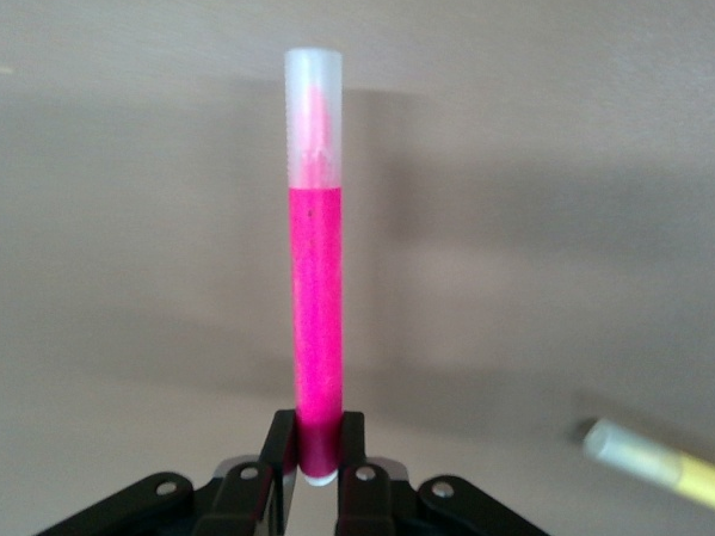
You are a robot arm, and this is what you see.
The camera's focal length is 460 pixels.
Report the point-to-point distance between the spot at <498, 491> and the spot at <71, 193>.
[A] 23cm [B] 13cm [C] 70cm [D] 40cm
A
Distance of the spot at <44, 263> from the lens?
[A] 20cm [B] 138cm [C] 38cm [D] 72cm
A
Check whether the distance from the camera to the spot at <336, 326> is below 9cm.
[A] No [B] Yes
A
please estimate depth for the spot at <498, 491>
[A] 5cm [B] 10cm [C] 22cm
C
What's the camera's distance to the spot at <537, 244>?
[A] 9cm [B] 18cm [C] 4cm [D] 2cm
B
